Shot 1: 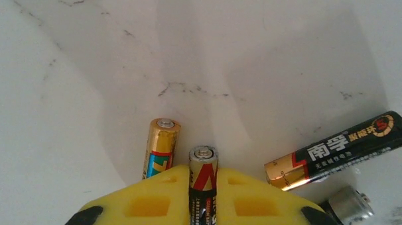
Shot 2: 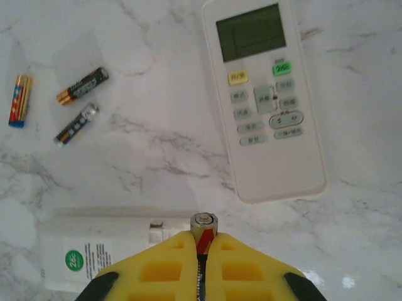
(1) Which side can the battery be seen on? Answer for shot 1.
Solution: right
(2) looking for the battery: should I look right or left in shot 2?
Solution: left
